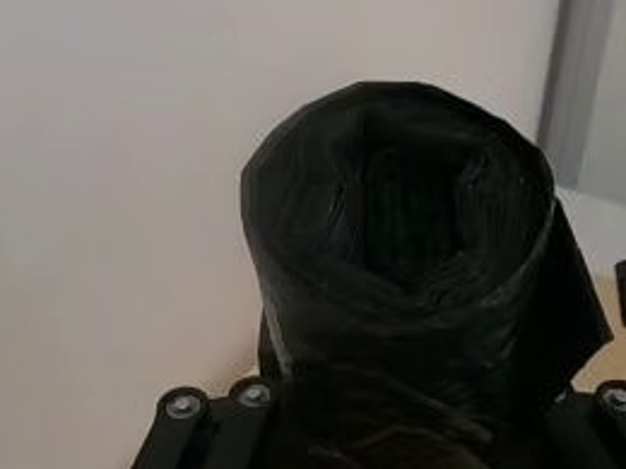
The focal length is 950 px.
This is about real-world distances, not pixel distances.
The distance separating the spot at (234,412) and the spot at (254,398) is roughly 0.5 cm.
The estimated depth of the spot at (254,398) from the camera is 16.2 cm.
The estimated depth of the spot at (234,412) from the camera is 15.9 cm.
